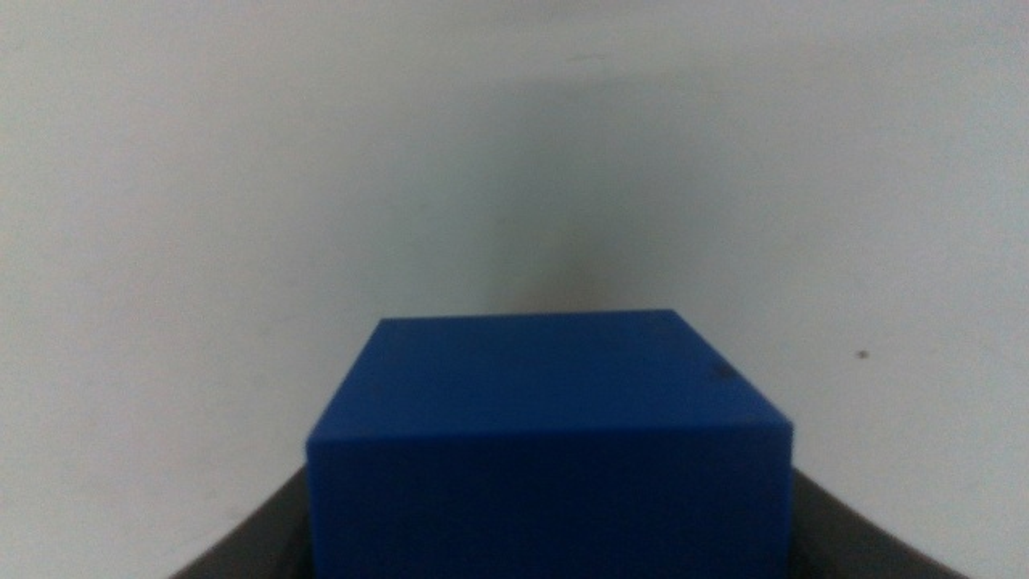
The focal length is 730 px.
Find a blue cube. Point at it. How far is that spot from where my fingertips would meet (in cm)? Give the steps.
Where the fingertips would meet: pixel (538, 479), depth ≈ 11.9 cm
Blue cube: pixel (544, 444), depth ≈ 9.6 cm
Forward = object depth − fingertip depth = 9.6 − 11.9 = -2.3 cm
Right of the fingertips ≈ 0.0 cm
Down from the fingertips ≈ -1.1 cm
Total distance = √(forward² + right² + down²) = √((-2.3)² + 0.0² + (-1.1)²) = 2.5 cm
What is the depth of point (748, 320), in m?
0.280
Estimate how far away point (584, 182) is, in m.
0.276
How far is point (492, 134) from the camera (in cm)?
27.4
